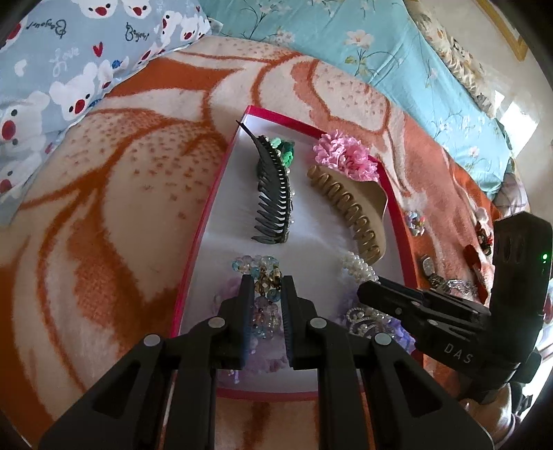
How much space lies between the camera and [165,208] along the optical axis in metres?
0.16

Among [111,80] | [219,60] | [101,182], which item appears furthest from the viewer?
[219,60]

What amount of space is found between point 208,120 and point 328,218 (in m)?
0.19

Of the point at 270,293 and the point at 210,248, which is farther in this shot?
the point at 210,248

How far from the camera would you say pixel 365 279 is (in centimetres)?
16.2

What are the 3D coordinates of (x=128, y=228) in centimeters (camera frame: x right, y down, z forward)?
(-10.5, 0.2, 13.9)

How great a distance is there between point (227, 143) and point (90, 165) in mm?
154

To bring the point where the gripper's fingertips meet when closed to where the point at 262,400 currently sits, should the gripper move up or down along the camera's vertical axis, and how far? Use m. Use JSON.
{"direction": "down", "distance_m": 0.061}

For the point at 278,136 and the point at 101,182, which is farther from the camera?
the point at 278,136

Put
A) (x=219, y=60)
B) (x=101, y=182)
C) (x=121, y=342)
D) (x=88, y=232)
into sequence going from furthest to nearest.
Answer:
(x=219, y=60) → (x=101, y=182) → (x=88, y=232) → (x=121, y=342)

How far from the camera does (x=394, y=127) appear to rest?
15.84 inches

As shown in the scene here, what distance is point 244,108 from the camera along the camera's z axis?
0.28 m

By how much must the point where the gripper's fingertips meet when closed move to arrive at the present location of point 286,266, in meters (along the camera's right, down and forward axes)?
(0.017, -0.003, 0.037)

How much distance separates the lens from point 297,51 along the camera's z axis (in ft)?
1.20

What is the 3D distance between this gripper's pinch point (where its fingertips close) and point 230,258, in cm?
3.5

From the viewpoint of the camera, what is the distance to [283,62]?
350 mm

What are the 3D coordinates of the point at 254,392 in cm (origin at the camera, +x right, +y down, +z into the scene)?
(-0.7, 9.9, 9.8)

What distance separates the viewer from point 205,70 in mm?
290

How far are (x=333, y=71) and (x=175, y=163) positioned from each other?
16.07 inches

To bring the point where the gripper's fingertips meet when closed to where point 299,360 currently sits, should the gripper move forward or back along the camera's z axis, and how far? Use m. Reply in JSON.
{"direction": "back", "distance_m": 0.067}

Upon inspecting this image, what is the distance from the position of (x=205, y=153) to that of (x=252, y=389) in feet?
0.69

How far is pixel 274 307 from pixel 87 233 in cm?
15.1

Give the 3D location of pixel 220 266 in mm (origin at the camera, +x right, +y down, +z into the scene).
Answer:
(-31, 28, 144)

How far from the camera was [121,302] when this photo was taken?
0.11 meters

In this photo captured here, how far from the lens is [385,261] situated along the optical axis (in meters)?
0.21

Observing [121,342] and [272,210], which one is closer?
[121,342]

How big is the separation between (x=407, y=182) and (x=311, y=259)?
334 mm
